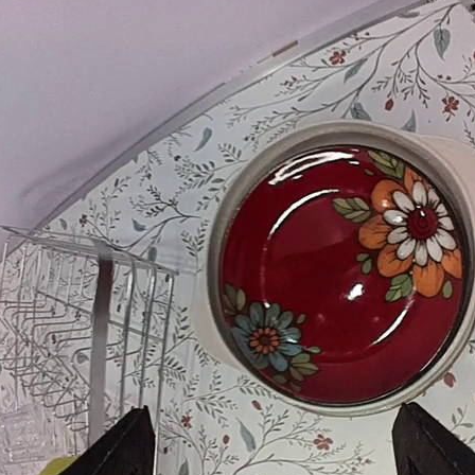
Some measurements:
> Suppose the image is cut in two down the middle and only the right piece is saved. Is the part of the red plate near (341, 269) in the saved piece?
yes
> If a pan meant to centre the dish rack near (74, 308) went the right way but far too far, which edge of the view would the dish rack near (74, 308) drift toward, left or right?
right
